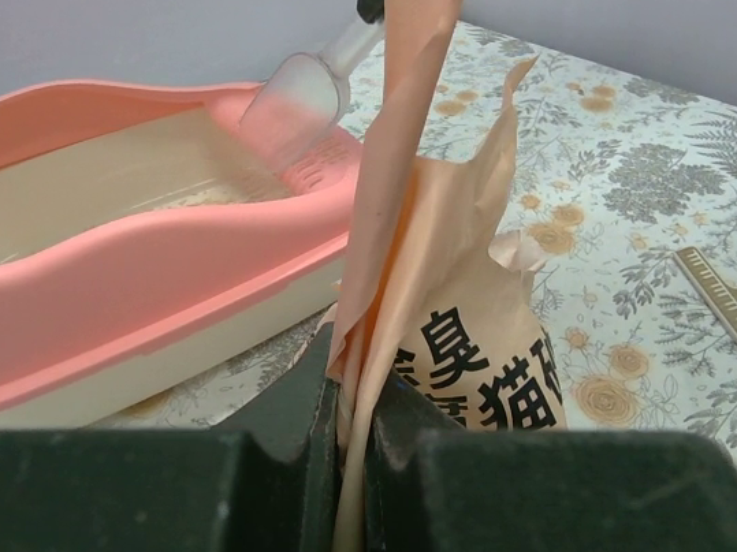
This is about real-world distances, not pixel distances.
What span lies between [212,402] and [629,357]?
0.305 metres

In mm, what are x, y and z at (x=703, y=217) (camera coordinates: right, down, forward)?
(316, -55, 510)

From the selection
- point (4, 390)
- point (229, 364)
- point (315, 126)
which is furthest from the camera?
point (315, 126)

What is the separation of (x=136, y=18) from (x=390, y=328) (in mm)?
684

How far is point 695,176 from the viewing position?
557 mm

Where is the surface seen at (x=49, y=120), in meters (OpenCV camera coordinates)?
(-0.276, -0.134, 0.452)

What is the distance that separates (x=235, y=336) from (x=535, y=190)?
340 millimetres

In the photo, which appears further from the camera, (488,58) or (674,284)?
(488,58)

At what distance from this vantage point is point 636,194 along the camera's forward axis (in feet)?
1.767

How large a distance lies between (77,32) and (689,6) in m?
0.750

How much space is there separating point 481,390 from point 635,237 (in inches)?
15.50

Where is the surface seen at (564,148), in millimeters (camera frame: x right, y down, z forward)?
(219, -143, 605)

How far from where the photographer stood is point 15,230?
479mm

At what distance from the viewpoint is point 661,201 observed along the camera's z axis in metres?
0.530

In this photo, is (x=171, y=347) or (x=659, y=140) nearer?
(x=171, y=347)

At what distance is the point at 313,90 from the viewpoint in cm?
41.1

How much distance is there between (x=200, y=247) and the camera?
319mm

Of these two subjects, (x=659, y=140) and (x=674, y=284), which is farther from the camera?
(x=659, y=140)

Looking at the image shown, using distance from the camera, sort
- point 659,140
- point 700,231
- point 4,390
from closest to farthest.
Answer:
point 4,390, point 700,231, point 659,140

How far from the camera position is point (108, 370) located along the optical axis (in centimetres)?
31.5

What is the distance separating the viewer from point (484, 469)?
0.107 feet

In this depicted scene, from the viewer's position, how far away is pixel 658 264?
0.467 meters

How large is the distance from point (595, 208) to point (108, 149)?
471 millimetres
